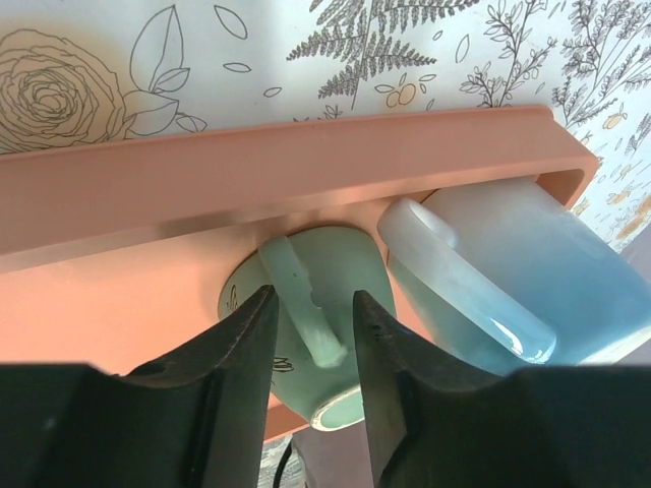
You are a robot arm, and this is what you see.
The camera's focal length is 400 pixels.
<question>How far back from the lens is the surface at column 402, row 282, in centimetres?</question>
<answer>19.9 cm</answer>
<question>How far back from the lens is the surface at column 301, row 360, in centimetres?</question>
<answer>14.1 cm</answer>
<question>How far back from the lens is the surface at column 258, row 136, in centimetres?</question>
<answer>14.2 cm</answer>
<question>How far back from the lens is the surface at column 275, row 195, in centimetres?</question>
<answer>12.5 cm</answer>
<question>How far back from the lens is the surface at column 645, row 237, in centimetres?</question>
<answer>42.0 cm</answer>
<question>How far back from the lens is the surface at column 367, row 470, in centimetres?</question>
<answer>34.0 cm</answer>
<question>How far away does the surface at column 435, row 172 sit from the point where this was shot, in centimetres?</question>
<answer>14.7 cm</answer>
<question>I'm wondering how far the surface at column 402, row 282 is from the surface at column 275, row 195. Use centimetres.</question>
<answer>9.8 cm</answer>
